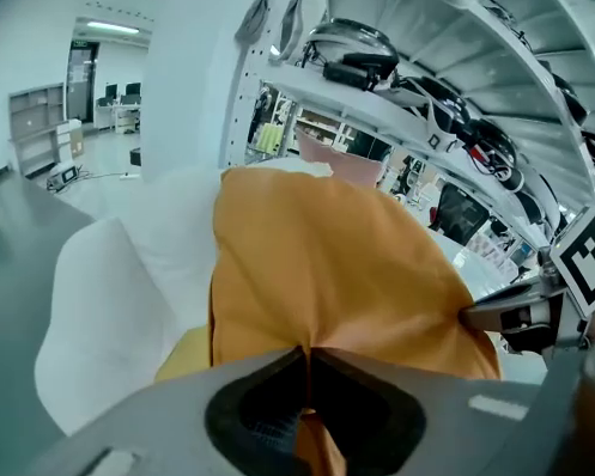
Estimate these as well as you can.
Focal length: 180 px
Could you tell me how far apart the point at <193, 171> and the point at <457, 194> really are? (in mm) Number only. 1812
For the log: distance between the point at <463, 183> and the point at <174, 246>? (in mm) Number only. 1367
So is the point at <295, 97> further from the camera than 490 millimeters, would you say? Answer yes or no. Yes.
In this picture, how far from the camera is the point at <472, 229>? (in mm) Number only. 1131
